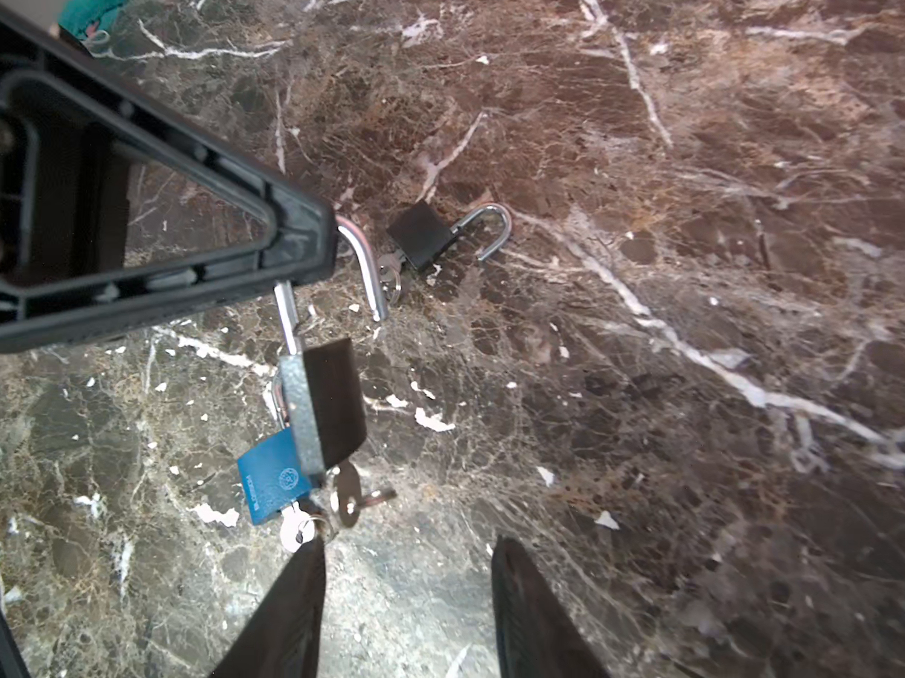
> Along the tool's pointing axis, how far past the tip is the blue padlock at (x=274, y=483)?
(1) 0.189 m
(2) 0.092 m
2
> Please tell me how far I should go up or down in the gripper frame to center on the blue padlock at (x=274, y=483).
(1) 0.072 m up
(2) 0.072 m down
2
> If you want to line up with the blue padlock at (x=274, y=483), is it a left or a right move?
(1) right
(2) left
2
